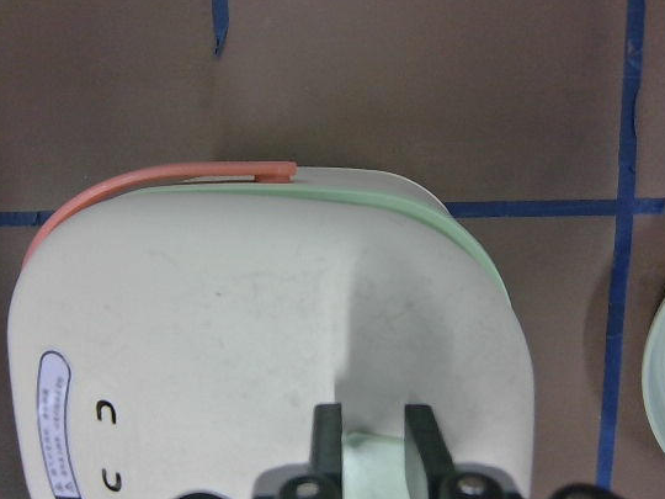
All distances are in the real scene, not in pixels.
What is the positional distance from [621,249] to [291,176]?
235 millimetres

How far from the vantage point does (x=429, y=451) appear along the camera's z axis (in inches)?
5.39

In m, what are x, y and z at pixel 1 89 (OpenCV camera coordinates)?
(-0.216, -0.105, 0.370)

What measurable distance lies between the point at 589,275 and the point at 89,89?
1.117 ft

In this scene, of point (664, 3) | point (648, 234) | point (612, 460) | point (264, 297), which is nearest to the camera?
point (264, 297)

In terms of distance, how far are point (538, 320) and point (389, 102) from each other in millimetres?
170

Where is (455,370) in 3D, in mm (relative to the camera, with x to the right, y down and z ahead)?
(39, 38, 183)

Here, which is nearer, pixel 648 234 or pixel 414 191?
pixel 414 191

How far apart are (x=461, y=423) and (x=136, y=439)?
0.12 meters

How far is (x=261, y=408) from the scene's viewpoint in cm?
19.7

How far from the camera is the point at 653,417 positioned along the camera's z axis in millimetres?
355

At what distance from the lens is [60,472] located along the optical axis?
22.3 cm

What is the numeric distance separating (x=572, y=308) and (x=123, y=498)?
28.3cm

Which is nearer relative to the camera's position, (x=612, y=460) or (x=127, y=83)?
(x=127, y=83)

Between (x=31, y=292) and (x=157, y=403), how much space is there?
2.49 inches

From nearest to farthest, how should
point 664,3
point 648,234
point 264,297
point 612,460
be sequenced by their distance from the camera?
point 264,297, point 664,3, point 648,234, point 612,460

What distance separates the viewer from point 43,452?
0.732ft

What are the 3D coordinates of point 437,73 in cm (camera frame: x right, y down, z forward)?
(6.4, -10.6, 34.4)

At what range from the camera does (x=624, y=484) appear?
0.39 m

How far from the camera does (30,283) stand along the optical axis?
0.700 feet

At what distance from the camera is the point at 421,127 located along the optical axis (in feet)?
1.15

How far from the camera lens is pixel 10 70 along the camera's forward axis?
1.203ft

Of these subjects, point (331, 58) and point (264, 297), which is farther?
point (331, 58)
